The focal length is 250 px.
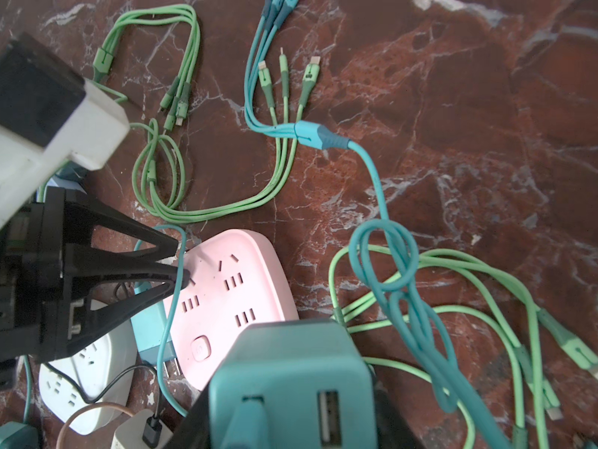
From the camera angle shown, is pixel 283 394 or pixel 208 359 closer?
pixel 283 394

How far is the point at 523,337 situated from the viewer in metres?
0.15

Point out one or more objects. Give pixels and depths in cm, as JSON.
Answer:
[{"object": "teal plug", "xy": [282, 365], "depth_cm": 6.3}, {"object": "pink socket", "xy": [236, 280], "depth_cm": 18.1}, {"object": "tabletop", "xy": [484, 116], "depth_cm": 16.7}]

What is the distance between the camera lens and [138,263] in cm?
15.6

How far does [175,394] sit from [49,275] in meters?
0.16

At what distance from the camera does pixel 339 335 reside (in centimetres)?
8.0

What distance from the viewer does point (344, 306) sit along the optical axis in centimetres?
18.5

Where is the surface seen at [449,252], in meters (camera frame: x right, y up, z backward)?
(0.094, -0.017, -0.163)

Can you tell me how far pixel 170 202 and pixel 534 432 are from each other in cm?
30.4

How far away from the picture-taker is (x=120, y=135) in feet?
0.39

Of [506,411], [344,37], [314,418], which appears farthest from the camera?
[344,37]

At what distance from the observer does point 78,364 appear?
0.23 meters

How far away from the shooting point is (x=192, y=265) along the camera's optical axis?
0.20m

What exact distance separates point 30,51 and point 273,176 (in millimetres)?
144

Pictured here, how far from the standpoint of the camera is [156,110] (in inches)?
10.38

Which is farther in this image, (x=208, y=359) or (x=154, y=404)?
(x=154, y=404)

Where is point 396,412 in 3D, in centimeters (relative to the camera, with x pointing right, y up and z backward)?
(2.7, -4.9, -7.1)

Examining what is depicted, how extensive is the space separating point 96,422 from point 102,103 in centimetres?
25.5
